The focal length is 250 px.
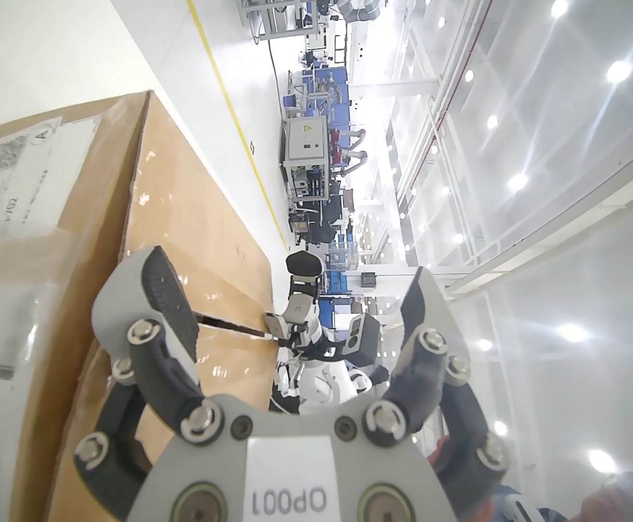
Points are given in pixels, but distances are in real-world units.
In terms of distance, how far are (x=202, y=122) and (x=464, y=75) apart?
543.2cm

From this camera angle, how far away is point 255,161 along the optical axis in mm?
2934

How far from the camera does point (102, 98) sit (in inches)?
10.20

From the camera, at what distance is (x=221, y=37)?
1942mm

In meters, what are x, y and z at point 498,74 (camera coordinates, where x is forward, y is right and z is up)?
(3.972, 3.050, 3.099)

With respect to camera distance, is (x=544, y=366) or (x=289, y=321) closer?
(x=289, y=321)

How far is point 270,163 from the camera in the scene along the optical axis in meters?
3.621

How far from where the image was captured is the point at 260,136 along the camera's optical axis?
10.354 ft

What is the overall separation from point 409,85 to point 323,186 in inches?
128.83

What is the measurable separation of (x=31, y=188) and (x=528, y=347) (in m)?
4.964

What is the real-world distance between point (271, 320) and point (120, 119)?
0.262m

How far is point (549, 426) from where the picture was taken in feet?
10.601

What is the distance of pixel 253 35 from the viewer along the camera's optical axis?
2.791 meters

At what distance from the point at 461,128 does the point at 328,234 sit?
11.294ft

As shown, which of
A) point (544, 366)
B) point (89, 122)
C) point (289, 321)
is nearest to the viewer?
point (89, 122)

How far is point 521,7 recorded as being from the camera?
3272mm

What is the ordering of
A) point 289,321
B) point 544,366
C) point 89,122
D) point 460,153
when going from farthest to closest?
point 460,153 → point 544,366 → point 289,321 → point 89,122

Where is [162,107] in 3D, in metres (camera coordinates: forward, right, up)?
(0.138, -0.093, 0.093)

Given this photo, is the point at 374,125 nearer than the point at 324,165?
No

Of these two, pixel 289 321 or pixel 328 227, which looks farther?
pixel 328 227

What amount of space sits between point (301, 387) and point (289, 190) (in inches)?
185.76

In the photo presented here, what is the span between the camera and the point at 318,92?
5402 mm

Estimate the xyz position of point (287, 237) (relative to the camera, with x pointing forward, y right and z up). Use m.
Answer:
(4.828, -0.566, 0.454)
